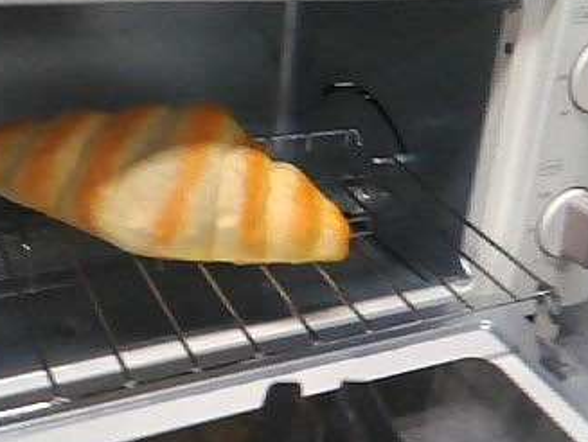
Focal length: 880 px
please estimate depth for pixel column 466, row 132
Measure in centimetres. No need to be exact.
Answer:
41 cm.
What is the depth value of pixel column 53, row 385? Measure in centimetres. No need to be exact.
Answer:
34 cm.
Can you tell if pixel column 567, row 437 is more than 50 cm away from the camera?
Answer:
No.
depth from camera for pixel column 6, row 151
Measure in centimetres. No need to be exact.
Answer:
37 cm.
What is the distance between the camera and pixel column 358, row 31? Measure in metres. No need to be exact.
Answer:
0.48 m.
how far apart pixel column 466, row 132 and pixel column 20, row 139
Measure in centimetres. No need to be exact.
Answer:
20 cm.
